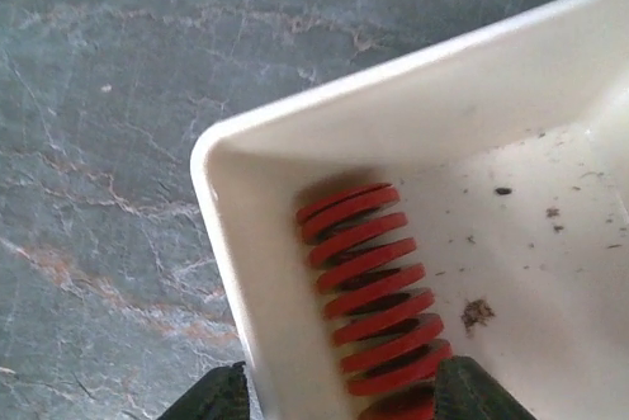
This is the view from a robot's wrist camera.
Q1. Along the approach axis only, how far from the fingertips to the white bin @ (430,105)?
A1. 0.035 m

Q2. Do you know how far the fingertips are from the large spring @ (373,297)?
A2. 0.035 m

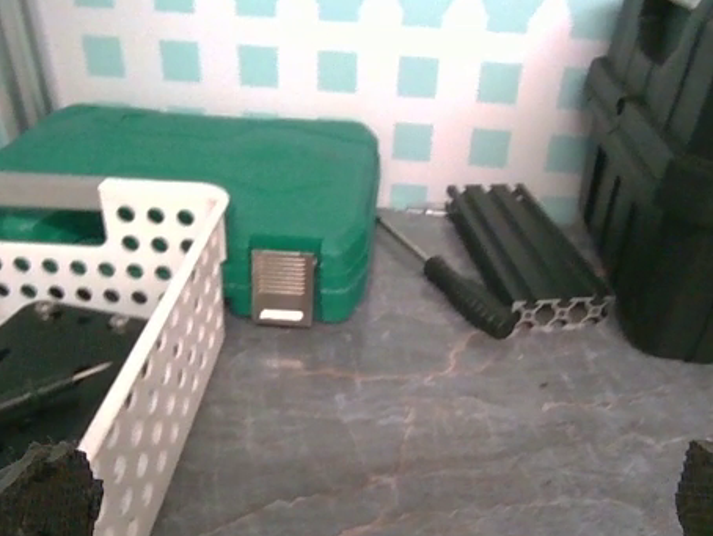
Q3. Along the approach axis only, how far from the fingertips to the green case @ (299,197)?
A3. 0.287 m

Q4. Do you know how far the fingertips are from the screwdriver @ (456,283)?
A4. 0.282 m

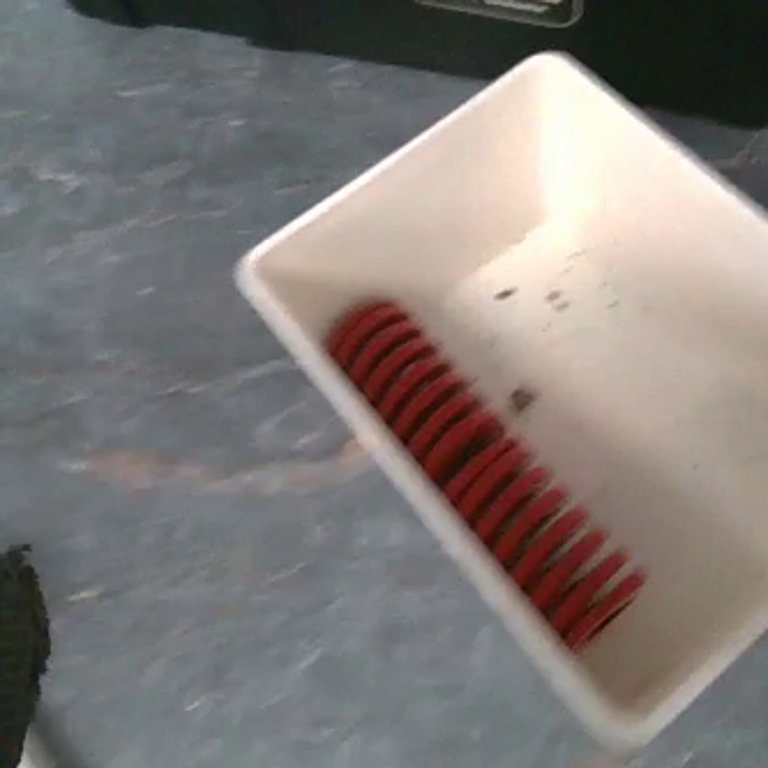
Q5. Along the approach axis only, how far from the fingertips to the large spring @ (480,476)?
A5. 0.115 m

